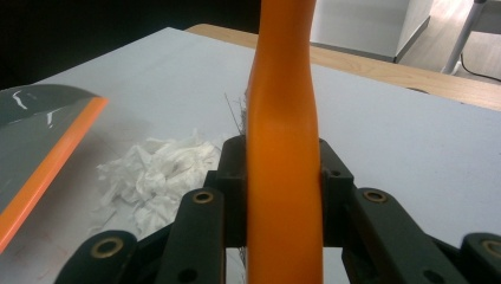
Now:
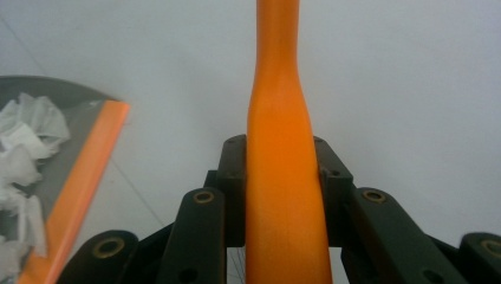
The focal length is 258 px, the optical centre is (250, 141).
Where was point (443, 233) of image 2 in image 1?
hidden
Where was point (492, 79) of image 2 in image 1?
[330, 108]
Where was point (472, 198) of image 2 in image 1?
hidden
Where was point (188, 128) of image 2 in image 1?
[165, 141]
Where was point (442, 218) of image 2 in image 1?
hidden
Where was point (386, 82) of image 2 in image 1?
hidden
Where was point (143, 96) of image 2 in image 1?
[140, 128]
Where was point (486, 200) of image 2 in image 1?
hidden
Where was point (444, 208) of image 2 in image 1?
hidden
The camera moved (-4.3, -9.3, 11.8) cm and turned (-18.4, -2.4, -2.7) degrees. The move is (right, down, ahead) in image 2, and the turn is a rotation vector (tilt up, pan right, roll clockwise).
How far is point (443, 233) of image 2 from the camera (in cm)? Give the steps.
Match in image 1: hidden, so can't triangulate
Depth by eye ≈ 12.9 cm
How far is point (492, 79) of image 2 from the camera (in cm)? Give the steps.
Match in image 1: (330, 108)
Lens distortion: small
With the camera's turn undone = (330, 108) rotated by (18.4, 2.4, 2.7) degrees = (354, 20)
Shift in x = 354 - 492 = -138 px
Pixels from centre = 354 - 250 = 104 px
Depth = (focal length · move right - pixels from centre · move ahead) / shift = (258 · (-4.3) - 104 · 11.8) / (-138) = (-1109.4 - 1227.2) / (-138) = -2336.6 / (-138) = 16.9 cm
